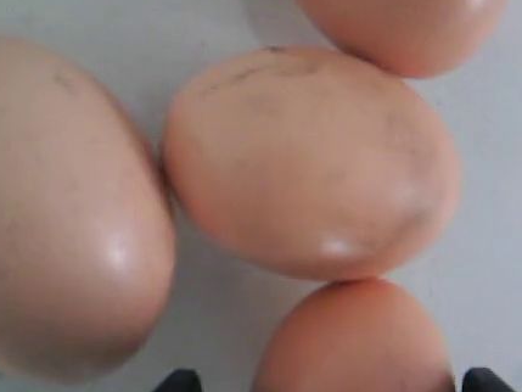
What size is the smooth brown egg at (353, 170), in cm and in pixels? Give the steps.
True span: about 5.2 cm
Edge pixels: (164, 139), (458, 188)
Span in the image = sqrt((458 - 164)^2 + (188 - 139)^2) = 298 px
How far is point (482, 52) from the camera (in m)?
0.149
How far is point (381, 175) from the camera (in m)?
0.097
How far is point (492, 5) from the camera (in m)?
0.107
